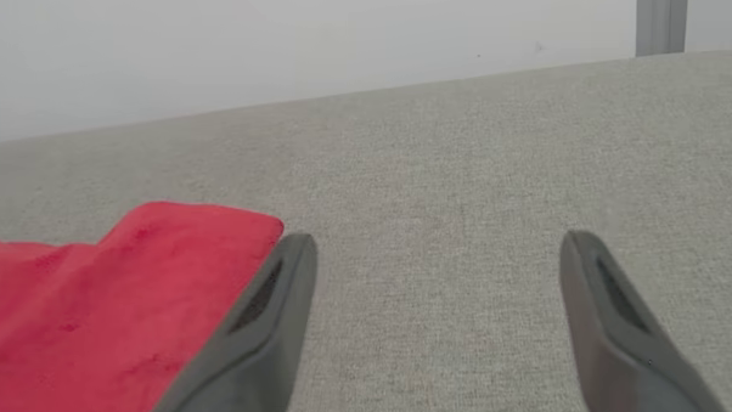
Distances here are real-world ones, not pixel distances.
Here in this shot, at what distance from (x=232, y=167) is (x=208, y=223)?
0.407ft

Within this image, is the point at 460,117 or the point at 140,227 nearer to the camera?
the point at 140,227

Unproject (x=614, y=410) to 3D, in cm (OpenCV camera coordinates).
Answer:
(3.3, 2.8, 8.1)

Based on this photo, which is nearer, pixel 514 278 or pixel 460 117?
pixel 514 278

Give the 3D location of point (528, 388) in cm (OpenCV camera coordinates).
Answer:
(6.1, 6.9, 23.0)

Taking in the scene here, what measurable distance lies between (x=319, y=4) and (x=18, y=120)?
1.282 ft

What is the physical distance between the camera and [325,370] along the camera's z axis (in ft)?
0.840

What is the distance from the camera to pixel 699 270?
25.4 cm

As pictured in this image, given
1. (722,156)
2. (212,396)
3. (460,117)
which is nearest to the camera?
(212,396)

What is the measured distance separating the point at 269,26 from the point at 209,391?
0.603m

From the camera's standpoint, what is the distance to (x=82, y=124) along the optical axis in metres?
0.729

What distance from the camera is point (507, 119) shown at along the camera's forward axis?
38.7cm

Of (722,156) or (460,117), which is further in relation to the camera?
(460,117)

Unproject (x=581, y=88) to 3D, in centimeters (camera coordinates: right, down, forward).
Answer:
(15.3, -8.2, 40.9)

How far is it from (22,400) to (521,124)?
29.1 centimetres

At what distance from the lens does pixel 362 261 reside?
0.978 ft

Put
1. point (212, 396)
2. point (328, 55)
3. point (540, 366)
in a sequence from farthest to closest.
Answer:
point (328, 55) → point (540, 366) → point (212, 396)

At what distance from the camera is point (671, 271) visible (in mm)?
257

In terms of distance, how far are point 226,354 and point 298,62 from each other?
602mm

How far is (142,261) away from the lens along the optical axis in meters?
0.259

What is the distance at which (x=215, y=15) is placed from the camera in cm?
63.4

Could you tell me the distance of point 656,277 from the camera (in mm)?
255

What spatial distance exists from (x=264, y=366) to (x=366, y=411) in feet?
0.541
